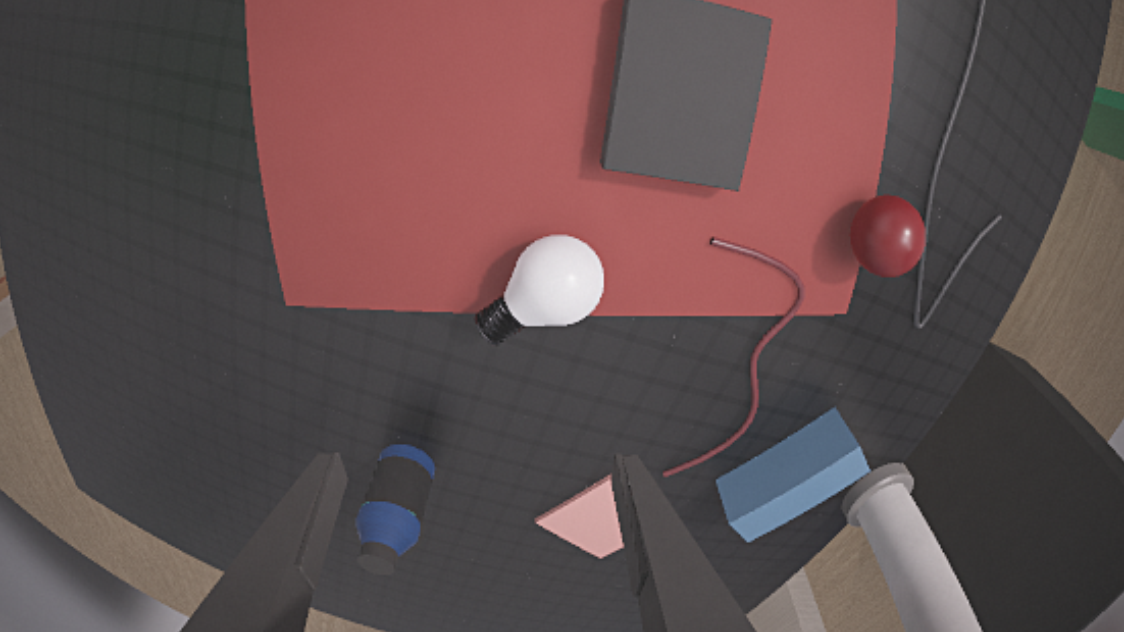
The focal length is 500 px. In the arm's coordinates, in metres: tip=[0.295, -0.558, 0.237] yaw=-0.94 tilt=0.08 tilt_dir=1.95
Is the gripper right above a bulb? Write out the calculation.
Bulb: at (545, 288)
Going straight down, the gripper lands at: (524, 195)
Gap right in the image ≈ 0.014 m
Gap up in the image ≈ -0.039 m
Image right, in the arm's axes = (cos(yaw), sin(yaw)) = (cos(-0.94), sin(-0.94)) = (0.590, -0.808)
Image up, in the arm's axes = (-sin(yaw), cos(yaw)) = (0.808, 0.590)
Move = gap right * image right + gap up * image up = 0.014 * (0.590, -0.808) + (-0.039) * (0.808, 0.590) = (-0.023, -0.034) m
Target = tip + move = (0.295, -0.558) + (-0.023, -0.034) = (0.272, -0.592) m
Distance to move = sqrt((-0.023)^2 + (-0.034)^2) = 0.041 m
Lined up (within 0.02 m)? 0.041 >= 0.02, so no
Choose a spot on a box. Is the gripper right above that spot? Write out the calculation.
Box: at (684, 88)
Going straight down, the gripper lands at: (524, 195)
Gap right in the image ≈ 0.092 m
Gap up in the image ≈ 0.072 m
Image right, in the arm's axes = (cos(yaw), sin(yaw)) = (cos(-0.94), sin(-0.94)) = (0.590, -0.808)
Image up, in the arm's axes = (-sin(yaw), cos(yaw)) = (0.808, 0.590)
Move = gap right * image right + gap up * image up = 0.092 * (0.590, -0.808) + 0.072 * (0.808, 0.590) = (0.112, -0.032) m
Target = tip + move = (0.295, -0.558) + (0.112, -0.032) = (0.407, -0.590) m
Distance to move = sqrt(0.112^2 + (-0.032)^2) = 0.116 m
Lined up (within 0.02 m)? 0.116 >= 0.02, so no
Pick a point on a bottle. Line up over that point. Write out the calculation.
Bottle: at (394, 506)
Going straight down, the gripper lands at: (524, 195)
Gap right in the image ≈ -0.100 m
Gap up in the image ≈ -0.225 m
Image right, in the arm's axes = (cos(yaw), sin(yaw)) = (cos(-0.94), sin(-0.94)) = (0.590, -0.808)
Image up, in the arm's axes = (-sin(yaw), cos(yaw)) = (0.808, 0.590)
Move = gap right * image right + gap up * image up = -0.100 * (0.590, -0.808) + (-0.225) * (0.808, 0.590) = (-0.241, -0.052) m
Target = tip + move = (0.295, -0.558) + (-0.241, -0.052) = (0.054, -0.610) m
Distance to move = sqrt((-0.241)^2 + (-0.052)^2) = 0.247 m
Lined up before the move (within 0.02 m)? 0.247 >= 0.02, so no
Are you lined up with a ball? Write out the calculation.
Ball: at (888, 235)
Going straight down, the gripper lands at: (524, 195)
Gap right in the image ≈ 0.234 m
Gap up in the image ≈ -0.003 m
Image right, in the arm's axes = (cos(yaw), sin(yaw)) = (cos(-0.94), sin(-0.94)) = (0.590, -0.808)
Image up, in the arm's axes = (-sin(yaw), cos(yaw)) = (0.808, 0.590)
Move = gap right * image right + gap up * image up = 0.234 * (0.590, -0.808) + (-0.003) * (0.808, 0.590) = (0.136, -0.191) m
Target = tip + move = (0.295, -0.558) + (0.136, -0.191) = (0.431, -0.749) m
Distance to move = sqrt(0.136^2 + (-0.191)^2) = 0.234 m
Lined up (within 0.02 m)? 0.234 >= 0.02, so no
